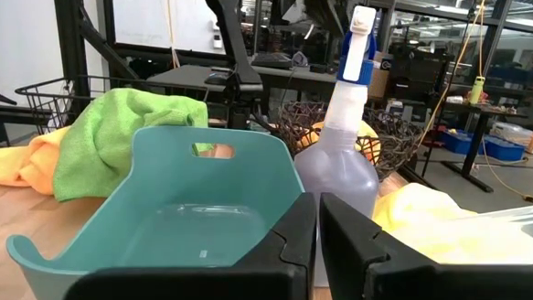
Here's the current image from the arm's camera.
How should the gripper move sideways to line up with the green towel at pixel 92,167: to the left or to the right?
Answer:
left
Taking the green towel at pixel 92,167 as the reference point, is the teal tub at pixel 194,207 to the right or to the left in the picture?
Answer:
right
